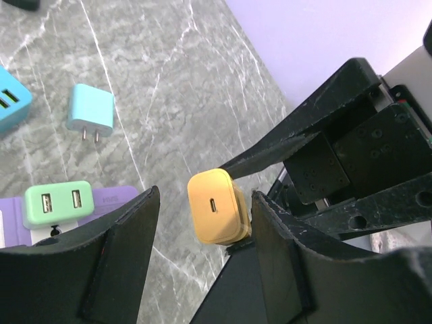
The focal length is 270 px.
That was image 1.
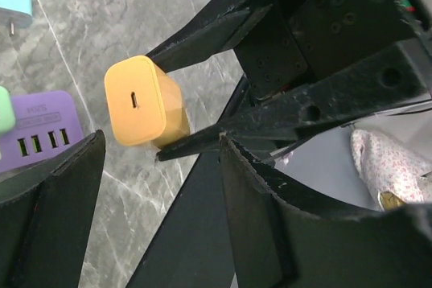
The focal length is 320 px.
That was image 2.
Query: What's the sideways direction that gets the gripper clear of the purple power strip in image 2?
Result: right
